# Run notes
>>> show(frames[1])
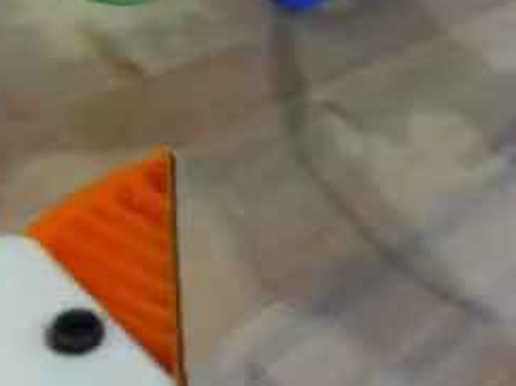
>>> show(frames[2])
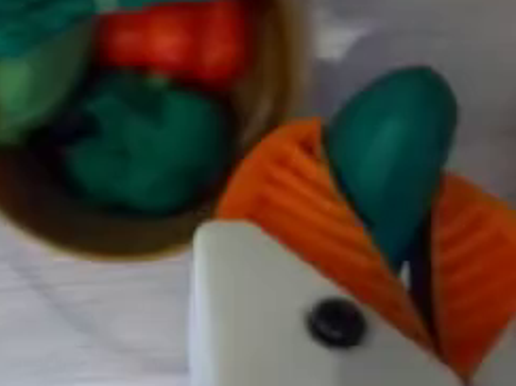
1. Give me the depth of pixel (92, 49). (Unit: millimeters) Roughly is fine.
300 millimetres.
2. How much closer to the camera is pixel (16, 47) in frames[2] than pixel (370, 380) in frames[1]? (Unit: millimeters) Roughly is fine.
114 millimetres.
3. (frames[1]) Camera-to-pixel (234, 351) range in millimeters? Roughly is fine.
356 millimetres.
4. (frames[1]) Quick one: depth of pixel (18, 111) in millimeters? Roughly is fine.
365 millimetres.
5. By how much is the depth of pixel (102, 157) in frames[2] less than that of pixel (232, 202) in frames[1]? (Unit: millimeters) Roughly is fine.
94 millimetres.
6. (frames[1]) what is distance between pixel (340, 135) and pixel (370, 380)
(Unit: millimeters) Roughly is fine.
146 millimetres.
